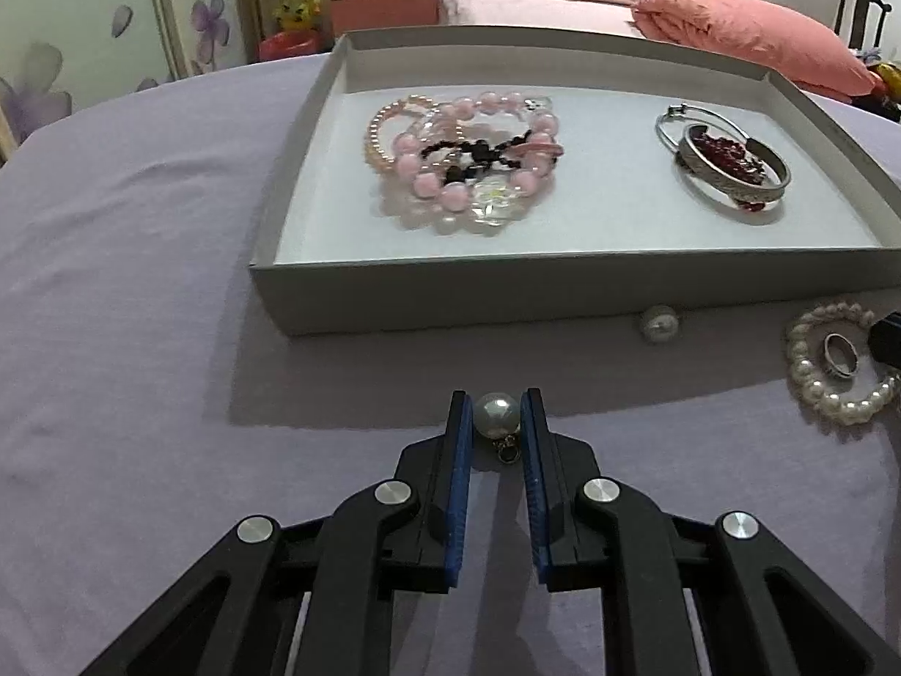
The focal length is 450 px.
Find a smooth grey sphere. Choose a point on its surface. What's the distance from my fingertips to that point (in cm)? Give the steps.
Where the fingertips would meet: at (496, 409), depth: about 13.1 cm
Smooth grey sphere: at (495, 412), depth: about 11.9 cm
Ahead = object depth - fingertip depth = 11.9 - 13.1 = -1.2 cm
Right of the fingertips: about 0.0 cm
Down from the fingertips: about -0.2 cm
Distance = sqrt(ahead^2 + right^2 + down^2) = sqrt((-1.2)^2 + 0.0^2 + (-0.2)^2) = 1.2 cm
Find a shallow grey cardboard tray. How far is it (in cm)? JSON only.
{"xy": [316, 296], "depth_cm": 12.3}
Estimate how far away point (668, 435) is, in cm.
12.7
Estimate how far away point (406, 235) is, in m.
0.170
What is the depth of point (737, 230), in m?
0.190
